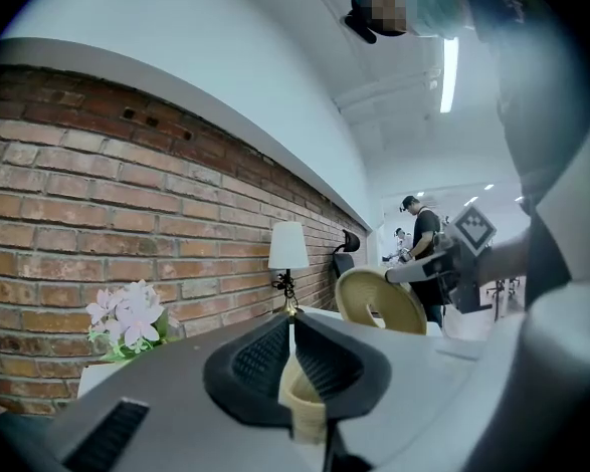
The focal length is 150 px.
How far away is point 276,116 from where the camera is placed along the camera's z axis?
52.3 centimetres

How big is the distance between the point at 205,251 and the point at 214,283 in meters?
0.105

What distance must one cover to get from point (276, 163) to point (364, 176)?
2382 mm

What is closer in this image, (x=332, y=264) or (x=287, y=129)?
(x=287, y=129)

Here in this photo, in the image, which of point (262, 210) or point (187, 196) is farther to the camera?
point (262, 210)

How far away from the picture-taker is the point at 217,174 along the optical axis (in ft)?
1.511

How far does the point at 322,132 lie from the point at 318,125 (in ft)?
0.196

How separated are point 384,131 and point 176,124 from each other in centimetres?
300.9

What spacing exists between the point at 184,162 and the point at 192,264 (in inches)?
12.16

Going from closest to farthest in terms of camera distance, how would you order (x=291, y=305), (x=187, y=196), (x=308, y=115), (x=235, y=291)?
(x=187, y=196) < (x=235, y=291) < (x=291, y=305) < (x=308, y=115)

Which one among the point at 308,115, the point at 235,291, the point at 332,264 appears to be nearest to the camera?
the point at 235,291

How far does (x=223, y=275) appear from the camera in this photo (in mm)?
454

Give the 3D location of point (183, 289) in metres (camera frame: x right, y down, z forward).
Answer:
(-0.305, 0.148, 0.343)

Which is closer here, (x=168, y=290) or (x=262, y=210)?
(x=168, y=290)

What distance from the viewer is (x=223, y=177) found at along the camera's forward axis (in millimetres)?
481

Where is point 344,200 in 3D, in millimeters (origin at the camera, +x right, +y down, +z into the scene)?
(398, -287, 1186)

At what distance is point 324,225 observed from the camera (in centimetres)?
115.4

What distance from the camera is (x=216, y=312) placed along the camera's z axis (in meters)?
0.415

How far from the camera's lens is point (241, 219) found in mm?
535

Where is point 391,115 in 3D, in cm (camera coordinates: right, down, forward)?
(150.3, -183.9, 177.9)

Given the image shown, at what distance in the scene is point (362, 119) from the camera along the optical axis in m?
1.939

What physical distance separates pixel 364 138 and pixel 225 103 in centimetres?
287.8

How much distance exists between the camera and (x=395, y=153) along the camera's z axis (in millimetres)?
2563
